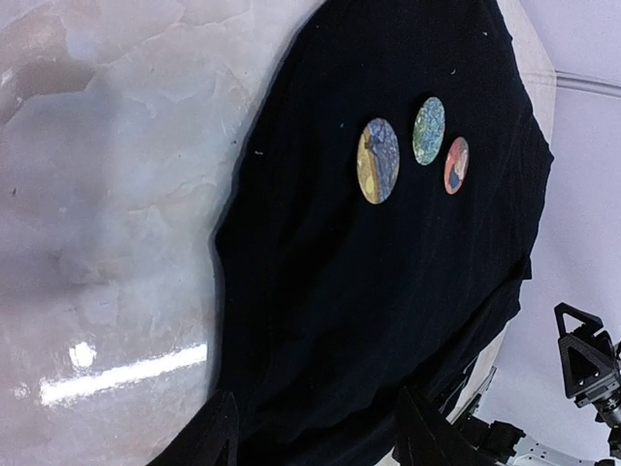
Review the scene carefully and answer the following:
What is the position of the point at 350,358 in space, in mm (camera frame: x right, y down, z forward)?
(24, 73, 183)

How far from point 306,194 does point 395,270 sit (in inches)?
3.36

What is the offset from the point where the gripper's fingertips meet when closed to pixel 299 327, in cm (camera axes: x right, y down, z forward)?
(-0.5, -0.8, 5.8)

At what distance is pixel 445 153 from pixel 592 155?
24.32 inches

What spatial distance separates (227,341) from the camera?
133 millimetres

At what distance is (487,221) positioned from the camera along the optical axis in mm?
313

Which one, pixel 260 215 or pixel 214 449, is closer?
pixel 214 449

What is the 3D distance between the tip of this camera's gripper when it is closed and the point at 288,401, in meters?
0.08

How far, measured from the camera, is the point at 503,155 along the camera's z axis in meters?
0.28

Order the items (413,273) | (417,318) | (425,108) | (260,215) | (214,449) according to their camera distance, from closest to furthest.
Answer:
(214,449)
(260,215)
(425,108)
(413,273)
(417,318)

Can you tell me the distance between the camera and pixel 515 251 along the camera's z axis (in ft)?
1.51

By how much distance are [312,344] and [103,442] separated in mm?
113

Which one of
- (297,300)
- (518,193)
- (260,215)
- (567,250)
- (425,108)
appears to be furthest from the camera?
(567,250)

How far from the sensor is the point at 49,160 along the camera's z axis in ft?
0.25

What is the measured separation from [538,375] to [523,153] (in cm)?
62.4

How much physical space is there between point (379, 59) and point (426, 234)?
0.385ft

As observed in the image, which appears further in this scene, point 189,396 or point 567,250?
point 567,250

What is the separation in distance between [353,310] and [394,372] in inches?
4.26

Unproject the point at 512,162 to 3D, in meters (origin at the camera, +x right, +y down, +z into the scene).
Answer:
(0.229, -0.075, 0.328)

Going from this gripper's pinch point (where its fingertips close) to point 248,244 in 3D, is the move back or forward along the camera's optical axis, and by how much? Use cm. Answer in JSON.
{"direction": "forward", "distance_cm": 3.2}

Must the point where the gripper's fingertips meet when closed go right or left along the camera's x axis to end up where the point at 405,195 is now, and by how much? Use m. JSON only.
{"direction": "right", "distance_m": 0.055}

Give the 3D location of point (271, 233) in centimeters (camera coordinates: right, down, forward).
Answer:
(-1.4, 0.1, 13.0)

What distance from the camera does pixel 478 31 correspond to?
0.565ft

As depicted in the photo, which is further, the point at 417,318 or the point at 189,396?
the point at 417,318

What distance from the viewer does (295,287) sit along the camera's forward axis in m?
0.15

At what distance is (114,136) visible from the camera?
87 mm

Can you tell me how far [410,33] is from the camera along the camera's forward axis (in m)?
0.14
